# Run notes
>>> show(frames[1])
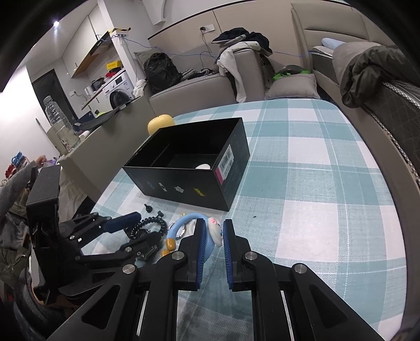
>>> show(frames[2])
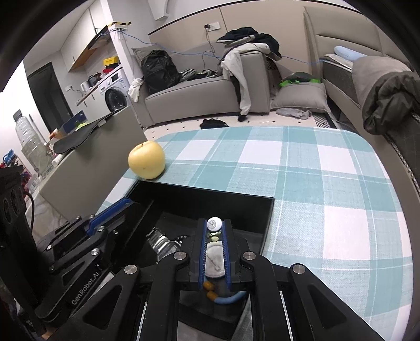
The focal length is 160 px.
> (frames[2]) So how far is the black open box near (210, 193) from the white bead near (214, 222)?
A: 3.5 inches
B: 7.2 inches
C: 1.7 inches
C: 1.7 inches
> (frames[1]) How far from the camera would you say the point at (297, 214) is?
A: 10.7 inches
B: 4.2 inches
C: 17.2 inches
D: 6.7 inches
D: 6.7 inches
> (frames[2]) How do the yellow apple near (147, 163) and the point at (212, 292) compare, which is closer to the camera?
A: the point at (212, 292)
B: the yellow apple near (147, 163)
A: the point at (212, 292)
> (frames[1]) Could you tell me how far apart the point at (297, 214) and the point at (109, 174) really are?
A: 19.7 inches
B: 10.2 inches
A: 19.7 inches
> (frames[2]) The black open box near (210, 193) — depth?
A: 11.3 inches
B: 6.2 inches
B: 6.2 inches
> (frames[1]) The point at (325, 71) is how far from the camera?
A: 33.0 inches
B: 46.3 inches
A: 33.0 inches
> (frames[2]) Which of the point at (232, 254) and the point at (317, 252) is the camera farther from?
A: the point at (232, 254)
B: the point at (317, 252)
B: the point at (317, 252)
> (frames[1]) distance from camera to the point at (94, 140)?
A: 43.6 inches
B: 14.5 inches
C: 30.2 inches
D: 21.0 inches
B: 14.5 inches
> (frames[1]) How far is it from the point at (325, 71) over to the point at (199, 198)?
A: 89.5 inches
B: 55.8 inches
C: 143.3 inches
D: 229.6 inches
B: 55.8 inches
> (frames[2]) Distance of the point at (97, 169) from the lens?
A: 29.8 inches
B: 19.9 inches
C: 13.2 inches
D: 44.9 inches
C: 13.2 inches
